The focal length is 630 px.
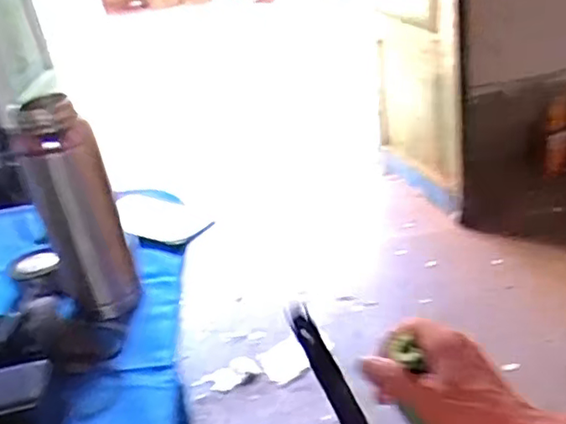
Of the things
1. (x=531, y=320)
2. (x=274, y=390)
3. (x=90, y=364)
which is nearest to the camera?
(x=90, y=364)

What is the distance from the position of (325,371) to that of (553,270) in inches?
45.58

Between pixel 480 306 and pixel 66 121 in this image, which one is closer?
pixel 66 121

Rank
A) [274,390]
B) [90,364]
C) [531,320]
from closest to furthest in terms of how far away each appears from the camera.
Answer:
[90,364] → [274,390] → [531,320]

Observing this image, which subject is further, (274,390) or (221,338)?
(221,338)

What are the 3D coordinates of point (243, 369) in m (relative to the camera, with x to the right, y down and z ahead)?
(-0.090, 0.361, 1.437)

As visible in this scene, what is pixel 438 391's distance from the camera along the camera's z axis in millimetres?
437

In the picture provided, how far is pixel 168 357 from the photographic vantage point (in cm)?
57.5

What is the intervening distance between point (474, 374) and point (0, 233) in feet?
2.080

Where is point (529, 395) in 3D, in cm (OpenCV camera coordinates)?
(50.5, 37.5, 127.6)

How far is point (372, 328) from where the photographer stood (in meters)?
1.493

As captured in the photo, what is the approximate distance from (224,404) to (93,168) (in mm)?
841

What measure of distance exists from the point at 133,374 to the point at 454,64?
129.7cm

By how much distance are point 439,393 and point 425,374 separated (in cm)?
1.8

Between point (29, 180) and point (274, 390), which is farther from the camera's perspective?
point (274, 390)

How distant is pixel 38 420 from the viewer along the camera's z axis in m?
0.503

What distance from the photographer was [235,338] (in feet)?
5.030

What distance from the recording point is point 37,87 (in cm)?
190.2

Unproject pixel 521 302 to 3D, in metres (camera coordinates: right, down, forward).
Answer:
(0.578, 0.221, 1.511)

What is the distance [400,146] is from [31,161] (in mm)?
1549

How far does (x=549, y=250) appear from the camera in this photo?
1617 millimetres

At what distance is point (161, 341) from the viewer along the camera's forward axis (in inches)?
23.27

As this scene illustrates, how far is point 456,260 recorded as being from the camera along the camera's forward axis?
162.3 centimetres
